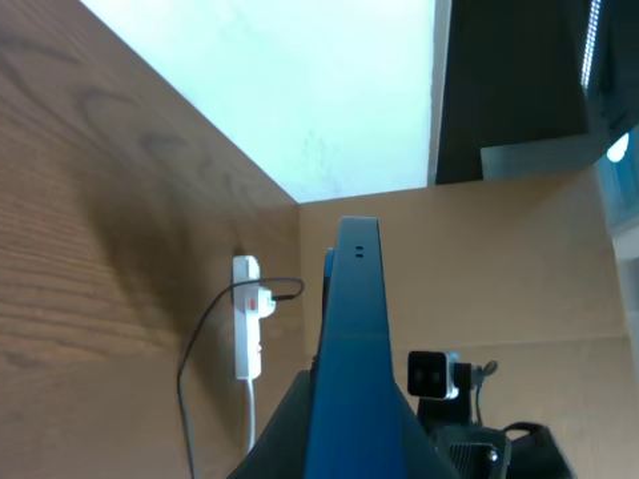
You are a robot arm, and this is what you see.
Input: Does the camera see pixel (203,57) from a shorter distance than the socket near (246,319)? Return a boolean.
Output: True
